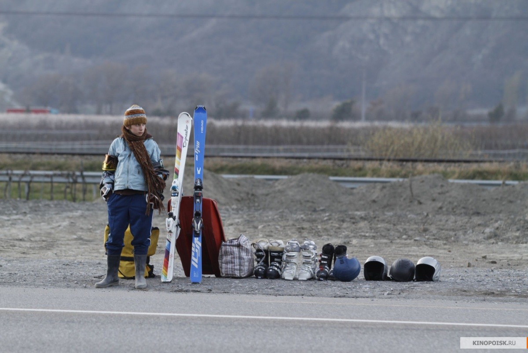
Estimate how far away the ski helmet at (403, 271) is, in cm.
1707.8
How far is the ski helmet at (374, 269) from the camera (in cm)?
1750.0
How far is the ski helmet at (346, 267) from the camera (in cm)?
1687.5
